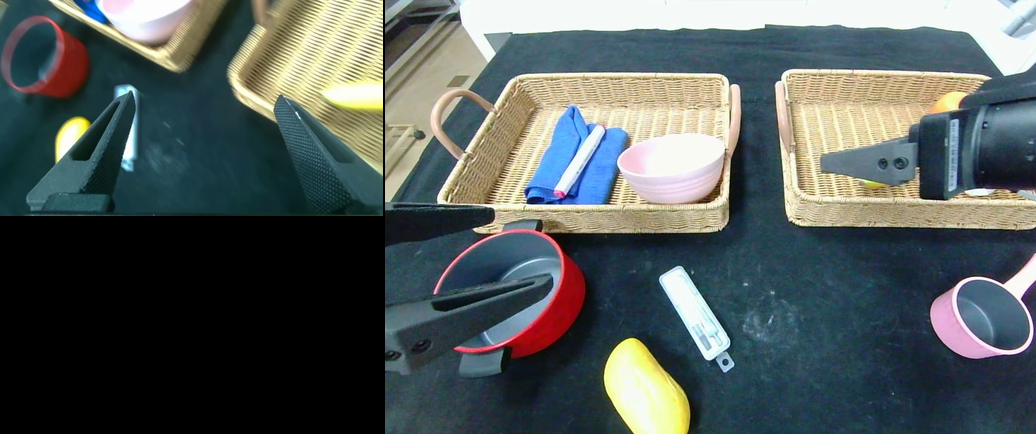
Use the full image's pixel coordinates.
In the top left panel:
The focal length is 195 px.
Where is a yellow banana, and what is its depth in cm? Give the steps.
Pixel: (356, 99)
Opposite edges: (352, 84), (352, 108)
Apparent span = 108 − 84 = 24 px
Physical span ≈ 2.8 cm
Depth = focal length × physical span / apparent span = 195 × 2.8 / 24 = 22.8 cm
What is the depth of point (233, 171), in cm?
29.0
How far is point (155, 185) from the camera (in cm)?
32.2
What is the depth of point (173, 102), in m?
0.336
